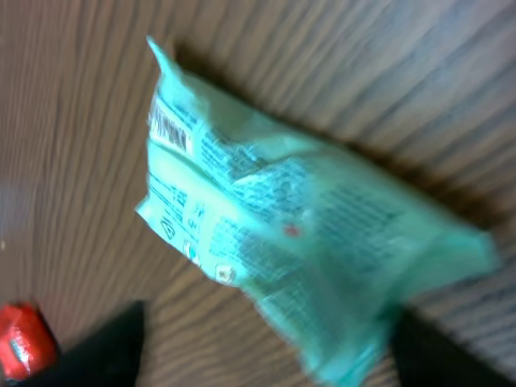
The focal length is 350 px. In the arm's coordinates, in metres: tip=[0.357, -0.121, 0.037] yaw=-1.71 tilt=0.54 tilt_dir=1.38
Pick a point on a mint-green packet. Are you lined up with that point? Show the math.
Mint-green packet: at (300, 227)
Going straight down, the gripper lands at: (299, 281)
Gap right in the image ≈ -0.002 m
Gap up in the image ≈ 0.018 m
Image right, in the arm's axes = (cos(yaw), sin(yaw)) = (cos(-1.71), sin(-1.71)) = (-0.139, -0.990)
Image up, in the arm's axes = (-sin(yaw), cos(yaw)) = (0.990, -0.139)
Move = gap right × image right + gap up × image up = -0.002 × (-0.139, -0.990) + 0.018 × (0.990, -0.139) = (0.018, -0.001) m
New position = tip + move = (0.357, -0.121) + (0.018, -0.001) = (0.375, -0.122) m
Distance to move = √(0.018² + (-0.001)²) = 0.018 m
Lined up (within 0.02 m)? 0.018 < 0.02, so yes
